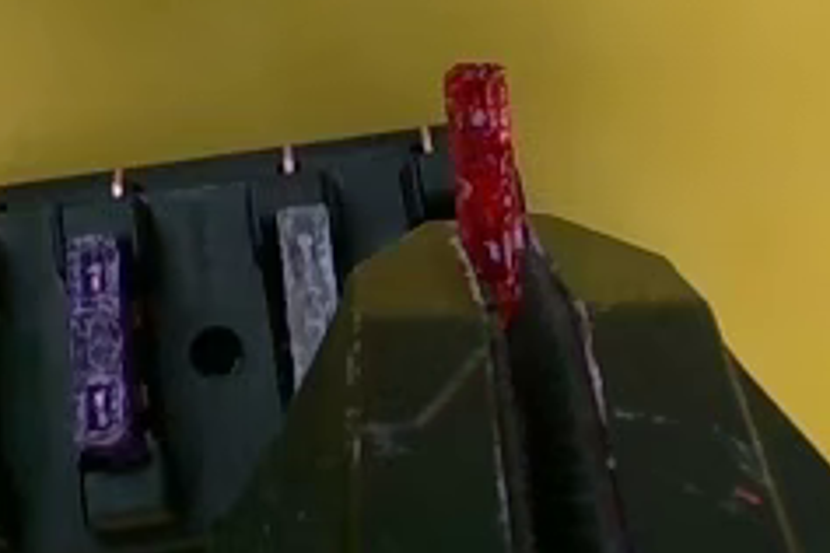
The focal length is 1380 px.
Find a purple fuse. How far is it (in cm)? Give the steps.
Position in the image: (110, 439)
Opposite edges: (84, 235), (114, 468)
Apparent size = √((114 - 84)² + (468 - 235)²) = 235 px
Real size ≈ 2.3 cm
Depth = focal length · real size / apparent size = 1380 · 2.3 / 235 = 13.5 cm
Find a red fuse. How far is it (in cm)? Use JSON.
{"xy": [492, 204], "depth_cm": 9.2}
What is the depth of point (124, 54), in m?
0.164
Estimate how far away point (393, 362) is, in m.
0.074
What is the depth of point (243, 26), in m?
0.166
